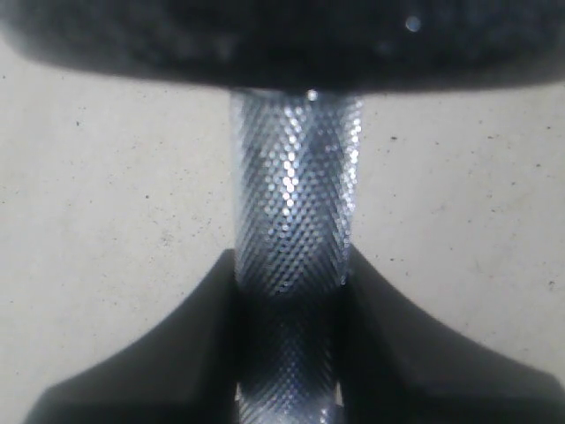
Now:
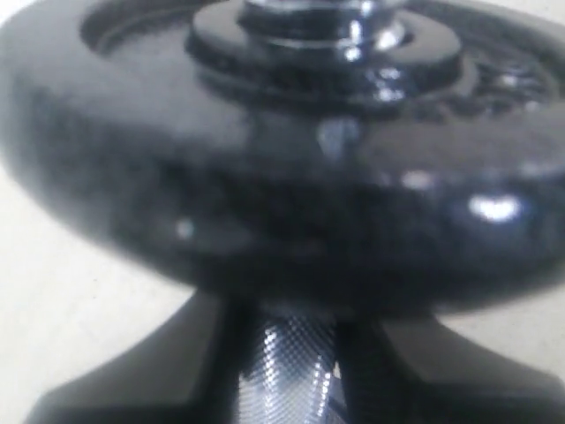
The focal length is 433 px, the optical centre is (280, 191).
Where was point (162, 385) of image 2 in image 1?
on the gripper
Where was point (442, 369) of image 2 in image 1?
on the gripper
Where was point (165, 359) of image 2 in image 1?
on the gripper
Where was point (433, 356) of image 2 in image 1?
on the gripper
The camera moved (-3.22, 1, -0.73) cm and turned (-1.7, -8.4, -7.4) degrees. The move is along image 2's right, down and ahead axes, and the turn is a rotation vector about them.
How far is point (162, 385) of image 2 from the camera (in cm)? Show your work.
In image 1: it moves with the camera, so can't triangulate
Depth by eye: about 6.2 cm
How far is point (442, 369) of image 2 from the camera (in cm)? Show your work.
In image 1: it moves with the camera, so can't triangulate
Depth by eye: about 6.5 cm
